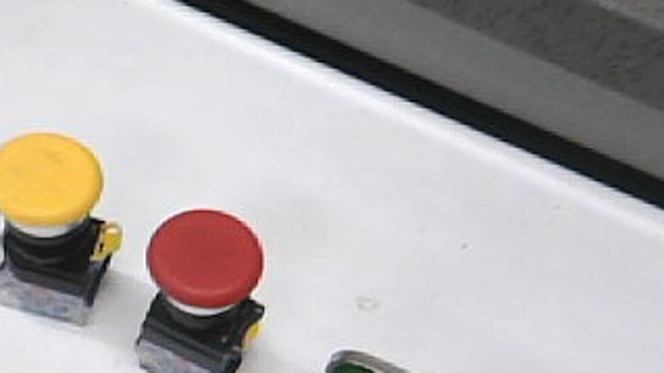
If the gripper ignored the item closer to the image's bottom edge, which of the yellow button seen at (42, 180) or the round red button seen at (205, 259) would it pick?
The yellow button.
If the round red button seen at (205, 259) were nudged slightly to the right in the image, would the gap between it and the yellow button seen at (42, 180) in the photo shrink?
No.
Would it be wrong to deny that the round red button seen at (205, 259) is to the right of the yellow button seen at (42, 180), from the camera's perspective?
Yes.
